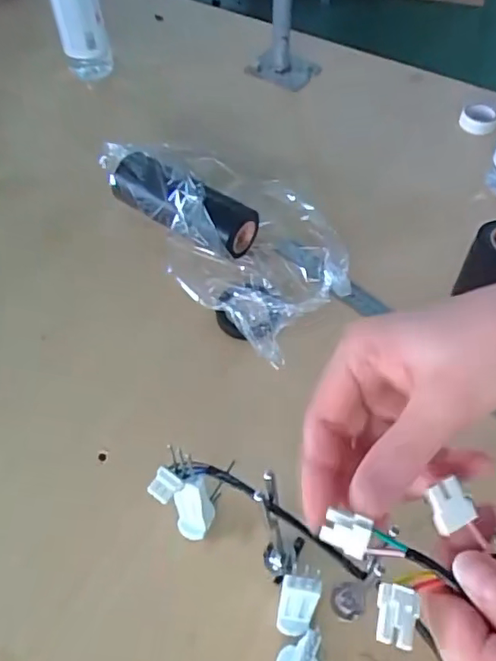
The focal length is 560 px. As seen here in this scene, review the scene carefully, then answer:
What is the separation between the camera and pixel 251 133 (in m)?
0.843

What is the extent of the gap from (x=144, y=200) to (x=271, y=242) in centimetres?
14.5

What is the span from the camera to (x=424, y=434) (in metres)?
0.228

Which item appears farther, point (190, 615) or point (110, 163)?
point (110, 163)

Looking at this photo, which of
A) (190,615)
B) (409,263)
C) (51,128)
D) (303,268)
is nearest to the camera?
(190,615)

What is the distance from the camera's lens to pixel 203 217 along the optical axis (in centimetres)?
56.6

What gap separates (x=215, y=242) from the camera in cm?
56.8

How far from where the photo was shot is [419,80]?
822 mm

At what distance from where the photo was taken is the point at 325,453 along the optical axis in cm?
25.3

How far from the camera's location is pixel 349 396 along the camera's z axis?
0.837 feet

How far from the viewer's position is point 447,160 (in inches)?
33.07

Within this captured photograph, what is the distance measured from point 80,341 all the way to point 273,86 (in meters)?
0.498

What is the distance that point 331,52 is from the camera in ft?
2.748

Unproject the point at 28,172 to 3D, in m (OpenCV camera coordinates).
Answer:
(-0.287, -0.209, 0.737)

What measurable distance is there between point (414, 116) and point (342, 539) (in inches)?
29.78

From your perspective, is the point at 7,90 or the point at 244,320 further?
the point at 7,90

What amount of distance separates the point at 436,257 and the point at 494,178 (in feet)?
0.407

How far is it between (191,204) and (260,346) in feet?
0.551

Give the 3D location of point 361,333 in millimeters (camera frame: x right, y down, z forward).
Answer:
(51, 1, 253)

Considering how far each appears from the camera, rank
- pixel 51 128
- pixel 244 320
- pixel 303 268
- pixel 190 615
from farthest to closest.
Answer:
pixel 51 128 → pixel 303 268 → pixel 244 320 → pixel 190 615

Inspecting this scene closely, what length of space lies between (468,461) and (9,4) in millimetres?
1049

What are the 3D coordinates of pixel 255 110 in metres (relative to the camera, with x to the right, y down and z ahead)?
(0.012, -0.338, 0.836)

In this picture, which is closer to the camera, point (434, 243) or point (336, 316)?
point (336, 316)
